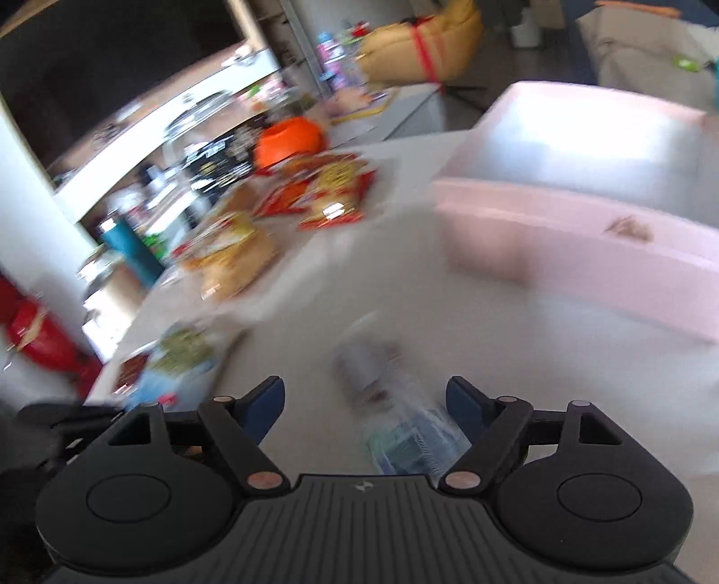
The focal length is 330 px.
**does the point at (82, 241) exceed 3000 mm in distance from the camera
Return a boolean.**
False

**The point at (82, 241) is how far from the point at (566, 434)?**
It's about 1954 mm.

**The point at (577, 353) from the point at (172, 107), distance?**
About 2231 mm, straight-line.

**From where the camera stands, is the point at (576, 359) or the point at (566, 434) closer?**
Should be the point at (566, 434).

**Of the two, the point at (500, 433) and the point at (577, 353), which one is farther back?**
the point at (577, 353)

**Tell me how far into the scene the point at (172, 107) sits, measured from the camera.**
That's 1521 mm.

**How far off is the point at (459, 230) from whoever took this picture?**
That's 182 mm.

